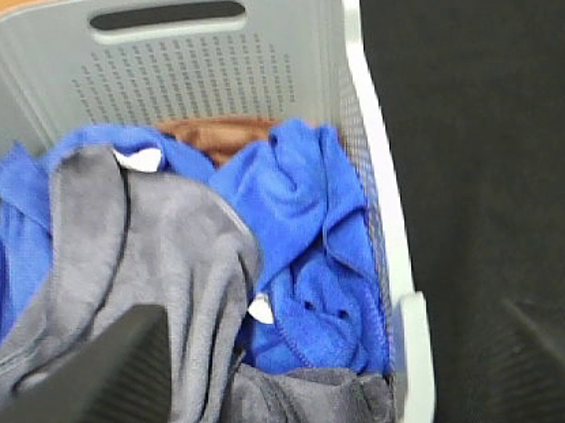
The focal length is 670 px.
Question: With the bright blue cloth at (302,233) as the fixed target, is the grey perforated basket at (375,150) moved down or up in the image?
Answer: down

Question: Is the brown cloth at (219,133) beyond a 800 mm straight-line reach from the fingertips of the gripper? True or false?
Answer: False

Question: If the robot's other arm moved the greyish towel at (168,271) into line with this gripper, toward which side of the image would it move it?
Answer: right

Question: To keep away from the grey perforated basket at (375,150), should the gripper head left or head right?
Answer: left

Question: As pictured, is the bright blue cloth at (302,233) to the right or the left of the gripper fingers?
Answer: left

Question: If the grey perforated basket at (375,150) were pushed to the brown cloth at (219,133), would it move closer to the viewer or farther from the viewer?
Answer: farther

Question: Which is it in the photo: is the greyish towel at (168,271) up or down from the brown cloth at (219,133)?
Answer: down

